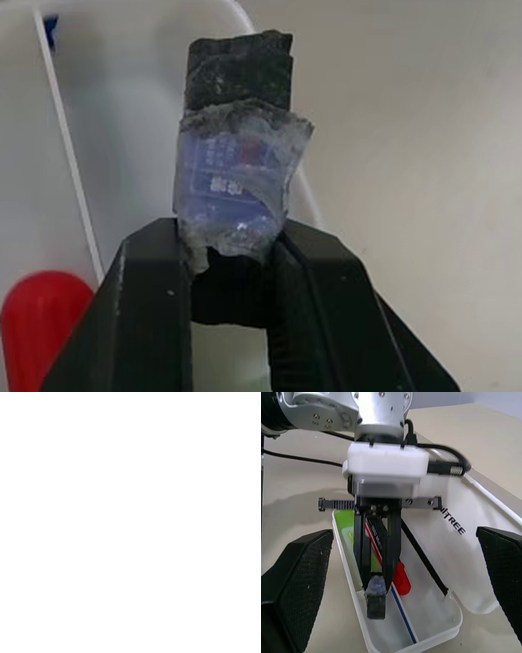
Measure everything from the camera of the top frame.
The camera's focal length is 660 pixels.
Q: What is the distance between the small dark grey stub at [235, 121] and the red marker at [39, 332], measured point to point? Tell me briefly.
A: About 4.6 cm apart.
Q: how far away is the small dark grey stub at [235, 121] from the camera in this shot
Tell me briefly.
A: Roughly 9.2 cm.
Q: Tell me the distance from the viewpoint to the spot at [459, 208]. Tell me briefly.
A: 13.0 cm from the camera.
Q: Distance from camera to the red marker at [39, 332]: does it exceed 8 cm? Write 1 for yes and 0 for no.
A: 1
